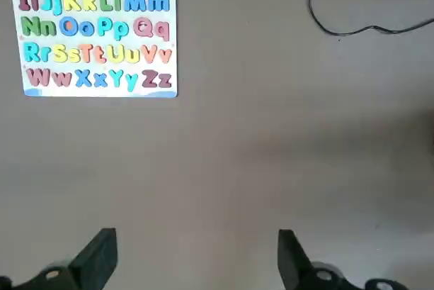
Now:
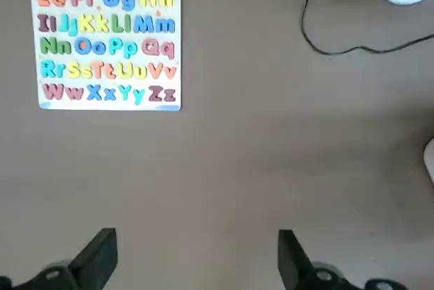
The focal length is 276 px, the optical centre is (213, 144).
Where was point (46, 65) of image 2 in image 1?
[29, 48]
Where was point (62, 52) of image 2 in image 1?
[46, 33]
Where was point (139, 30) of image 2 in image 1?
[130, 8]
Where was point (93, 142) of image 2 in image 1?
[84, 131]
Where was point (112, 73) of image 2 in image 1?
[102, 56]
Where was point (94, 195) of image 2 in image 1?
[87, 187]
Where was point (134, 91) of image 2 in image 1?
[127, 76]
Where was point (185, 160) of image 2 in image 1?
[182, 150]
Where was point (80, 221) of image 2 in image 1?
[73, 214]
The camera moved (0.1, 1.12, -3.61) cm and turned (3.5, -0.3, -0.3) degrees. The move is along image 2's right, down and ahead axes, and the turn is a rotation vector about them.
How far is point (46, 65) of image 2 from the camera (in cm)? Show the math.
In image 1: (29, 48)
Lens distortion: small
With the camera's turn undone = (29, 48) rotated by (-3.5, 0.3, 0.3) degrees = (35, 66)
Disparity in x = 35 − 46 = -11 px
Pixels from centre = 35 − 213 = -178 px
Depth = (focal length × move right − pixels from centre × move ahead) / disparity = (276 × 0.1 − (-178) × (-3.61)) / (-11) = (27.6 − 642.58) / (-11) = -614.98 / (-11) = 55.9 cm
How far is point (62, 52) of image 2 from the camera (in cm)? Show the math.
In image 1: (46, 33)
Lens distortion: small
With the camera's turn undone = (46, 33) rotated by (-3.5, 0.3, 0.3) degrees = (52, 52)
Disparity in x = 52 − 62 = -10 px
Pixels from centre = 52 − 213 = -161 px
Depth = (focal length × move right − pixels from centre × move ahead) / disparity = (276 × 0.1 − (-161) × (-3.61)) / (-10) = (27.6 − 581.21) / (-10) = -553.61 / (-10) = 55.4 cm
